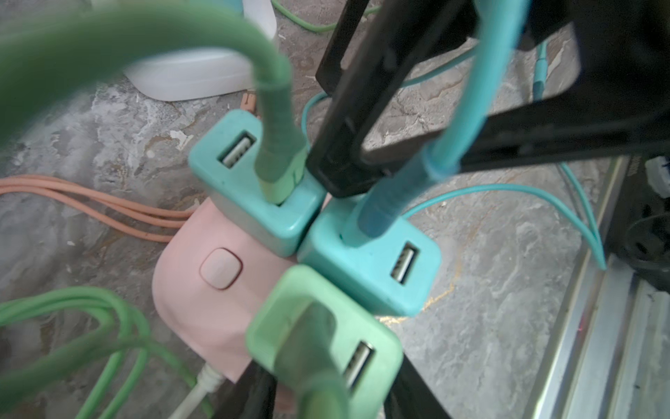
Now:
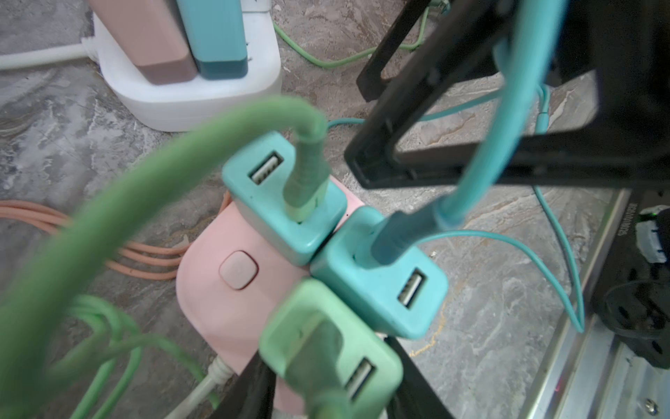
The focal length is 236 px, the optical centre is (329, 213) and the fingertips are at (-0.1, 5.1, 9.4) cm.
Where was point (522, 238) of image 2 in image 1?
[531, 183]
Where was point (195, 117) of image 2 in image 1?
[195, 83]
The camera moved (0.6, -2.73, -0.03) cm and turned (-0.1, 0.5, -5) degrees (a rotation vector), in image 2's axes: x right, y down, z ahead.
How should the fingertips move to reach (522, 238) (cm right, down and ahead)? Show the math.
Same point in image 1: (531, 183)
Lens distortion: small, but non-square pixels can throw off triangulation
Depth: about 19.4 cm
Right of the camera: about 16.0 cm
Down from the camera: about 1.9 cm
Offset = (right, down, depth) - fingertips = (16.0, 1.9, 19.4) - (-0.1, 5.1, 9.4) = (16.1, -3.2, 10.0) cm
Between the fingers? no
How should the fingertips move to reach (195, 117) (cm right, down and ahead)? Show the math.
Same point in image 1: (195, 83)
Lens distortion: small
With the camera's turn undone = (195, 83) rotated by (0.1, -0.5, 5) degrees = (204, 70)
Parallax in y = 70 - 117 = -47 px
Pixels from centre = 70 - 213 = -143 px
Depth = (focal length * move down - pixels from centre * move ahead) / parallax = (236 * (-2.73) - (-143) * (-0.03)) / (-47) = (-644.28 - 4.29) / (-47) = -648.57 / (-47) = 13.8 cm
Right of the camera: about -7.8 cm
Down from the camera: about -5.3 cm
Offset = (right, down, depth) - fingertips = (-7.8, -5.3, 13.8) - (-0.1, 5.1, 9.4) = (-7.7, -10.4, 4.4) cm
Between the fingers? no
